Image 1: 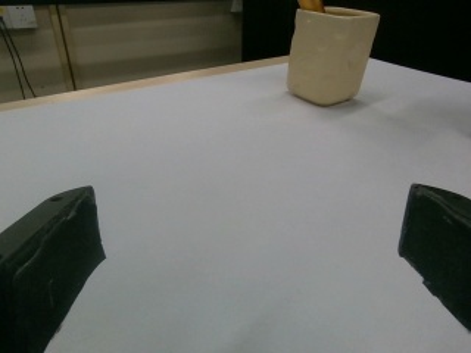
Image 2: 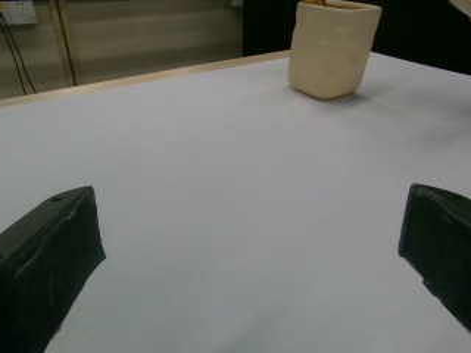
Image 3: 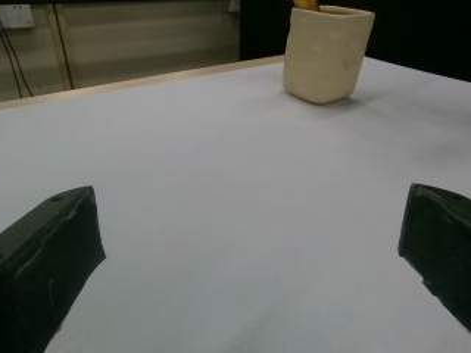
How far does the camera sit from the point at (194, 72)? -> 521 mm
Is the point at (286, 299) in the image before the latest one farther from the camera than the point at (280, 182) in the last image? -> no
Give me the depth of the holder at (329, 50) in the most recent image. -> 385 mm
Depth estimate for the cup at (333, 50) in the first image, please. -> 384 mm
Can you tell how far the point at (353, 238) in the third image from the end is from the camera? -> 224 mm
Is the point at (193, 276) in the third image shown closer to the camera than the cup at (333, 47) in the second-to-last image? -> yes
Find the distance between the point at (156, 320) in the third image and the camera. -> 163 mm
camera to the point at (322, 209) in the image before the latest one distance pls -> 243 mm
